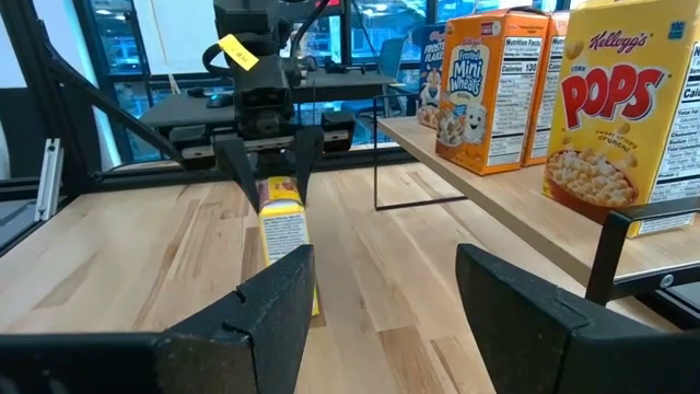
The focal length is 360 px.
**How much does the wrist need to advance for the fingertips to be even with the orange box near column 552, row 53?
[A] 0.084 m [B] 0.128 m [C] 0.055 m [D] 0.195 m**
[D] 0.195 m

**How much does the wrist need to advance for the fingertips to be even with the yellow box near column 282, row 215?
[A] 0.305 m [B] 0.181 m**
[B] 0.181 m

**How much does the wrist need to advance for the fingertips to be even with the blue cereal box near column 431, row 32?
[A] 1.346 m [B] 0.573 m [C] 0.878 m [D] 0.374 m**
[D] 0.374 m

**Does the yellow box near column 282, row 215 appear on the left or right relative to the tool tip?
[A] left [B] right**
[A] left

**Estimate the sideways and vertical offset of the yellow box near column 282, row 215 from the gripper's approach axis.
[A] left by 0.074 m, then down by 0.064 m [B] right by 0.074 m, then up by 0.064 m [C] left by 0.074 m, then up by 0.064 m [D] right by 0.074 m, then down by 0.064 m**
[A] left by 0.074 m, then down by 0.064 m

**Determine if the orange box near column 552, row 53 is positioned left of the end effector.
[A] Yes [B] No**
[B] No

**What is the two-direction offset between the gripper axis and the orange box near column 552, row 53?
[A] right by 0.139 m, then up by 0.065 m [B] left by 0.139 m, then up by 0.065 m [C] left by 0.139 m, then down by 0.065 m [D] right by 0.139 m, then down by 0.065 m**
[A] right by 0.139 m, then up by 0.065 m

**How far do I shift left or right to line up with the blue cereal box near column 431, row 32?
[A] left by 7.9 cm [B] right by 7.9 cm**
[B] right by 7.9 cm

